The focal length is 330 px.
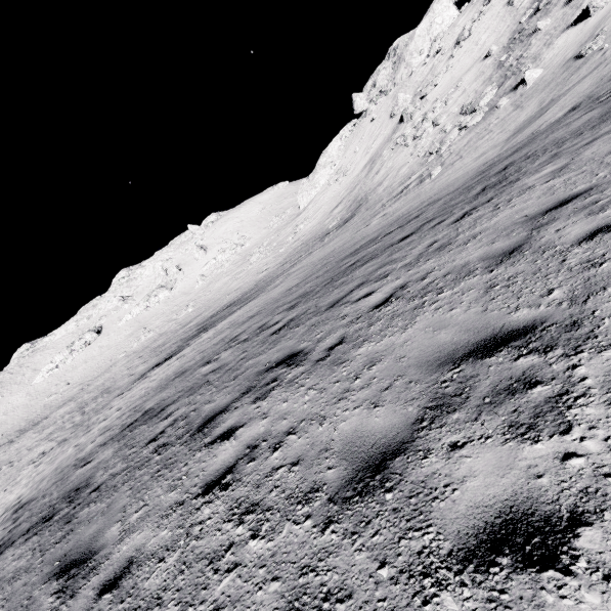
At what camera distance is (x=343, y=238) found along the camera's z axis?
2344 cm

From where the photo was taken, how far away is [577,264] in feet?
12.2

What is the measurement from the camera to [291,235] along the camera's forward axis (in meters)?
46.4

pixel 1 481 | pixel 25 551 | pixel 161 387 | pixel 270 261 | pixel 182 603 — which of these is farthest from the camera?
pixel 270 261

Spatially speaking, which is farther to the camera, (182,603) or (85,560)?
(85,560)

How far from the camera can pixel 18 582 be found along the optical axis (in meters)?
4.86

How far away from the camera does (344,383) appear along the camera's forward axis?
4.35 meters

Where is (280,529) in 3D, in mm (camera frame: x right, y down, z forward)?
(-206, 1884, 2746)

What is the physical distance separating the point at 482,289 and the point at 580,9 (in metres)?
26.1

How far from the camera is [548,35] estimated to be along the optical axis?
812 inches

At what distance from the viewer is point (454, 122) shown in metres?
25.5

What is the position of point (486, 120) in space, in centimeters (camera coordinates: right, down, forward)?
(1139, -1165, 2061)

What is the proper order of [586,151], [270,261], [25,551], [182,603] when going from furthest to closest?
[270,261] → [586,151] → [25,551] → [182,603]

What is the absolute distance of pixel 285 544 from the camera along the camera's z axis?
258 cm

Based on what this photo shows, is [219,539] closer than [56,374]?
Yes

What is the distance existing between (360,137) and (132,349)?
46458 millimetres

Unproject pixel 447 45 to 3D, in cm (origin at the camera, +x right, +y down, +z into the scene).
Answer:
(1575, -2879, 3635)

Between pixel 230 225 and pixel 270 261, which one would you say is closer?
pixel 270 261

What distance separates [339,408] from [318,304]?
18.9 feet

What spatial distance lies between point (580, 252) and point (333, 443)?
3.70 metres

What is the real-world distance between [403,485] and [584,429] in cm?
123

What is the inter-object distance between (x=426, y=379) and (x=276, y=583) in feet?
7.22

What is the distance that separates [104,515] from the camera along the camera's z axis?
16.8 feet
